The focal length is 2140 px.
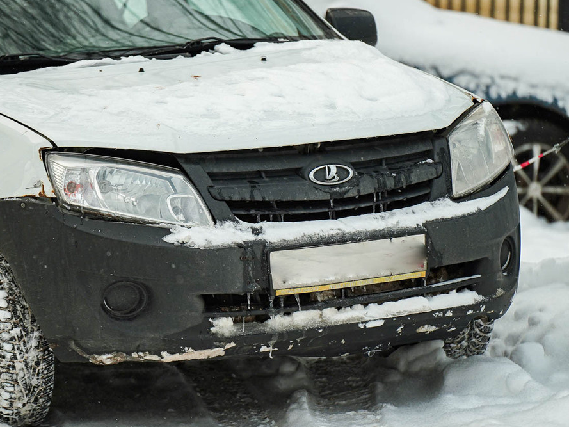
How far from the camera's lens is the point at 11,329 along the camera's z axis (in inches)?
258

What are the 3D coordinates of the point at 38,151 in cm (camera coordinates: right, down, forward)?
(-71, -18, 617)

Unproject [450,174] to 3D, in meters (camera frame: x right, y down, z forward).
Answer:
(0.52, -0.12, 6.71)

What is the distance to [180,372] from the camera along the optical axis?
8.26m

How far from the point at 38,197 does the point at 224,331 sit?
0.66 metres

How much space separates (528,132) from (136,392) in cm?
598

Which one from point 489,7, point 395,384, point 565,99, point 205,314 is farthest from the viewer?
point 489,7

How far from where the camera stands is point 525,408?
6588 mm

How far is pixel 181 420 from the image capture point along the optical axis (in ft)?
23.5

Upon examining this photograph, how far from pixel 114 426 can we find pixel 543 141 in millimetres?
6750

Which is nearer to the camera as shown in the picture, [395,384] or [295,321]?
[295,321]

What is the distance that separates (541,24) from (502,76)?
8163 mm

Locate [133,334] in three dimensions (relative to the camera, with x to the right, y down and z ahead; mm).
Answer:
(-441, 353, 6243)

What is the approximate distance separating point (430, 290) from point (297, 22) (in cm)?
265

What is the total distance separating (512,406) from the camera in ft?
21.9

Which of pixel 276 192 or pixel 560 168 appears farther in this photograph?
pixel 560 168

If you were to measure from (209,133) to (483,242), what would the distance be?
103 centimetres

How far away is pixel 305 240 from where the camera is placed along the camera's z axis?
6.16m

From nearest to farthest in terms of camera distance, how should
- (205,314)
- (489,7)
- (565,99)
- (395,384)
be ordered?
(205,314)
(395,384)
(565,99)
(489,7)

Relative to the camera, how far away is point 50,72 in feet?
24.0

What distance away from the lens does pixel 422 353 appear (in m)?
8.01

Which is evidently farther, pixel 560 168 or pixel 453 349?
pixel 560 168

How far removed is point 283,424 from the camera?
22.9ft
